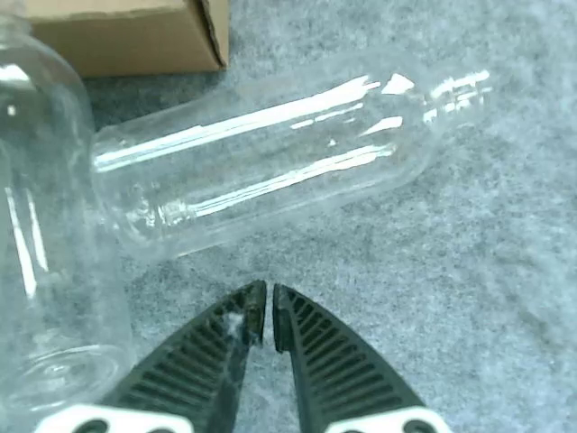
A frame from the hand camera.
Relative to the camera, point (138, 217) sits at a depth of 5.6 in.
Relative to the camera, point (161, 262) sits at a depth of 5.5 in.
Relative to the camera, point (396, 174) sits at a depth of 5.5 in.
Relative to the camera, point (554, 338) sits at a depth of 5.1 in.
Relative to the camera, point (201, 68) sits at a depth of 5.7 in.
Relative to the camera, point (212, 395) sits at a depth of 3.3 in.
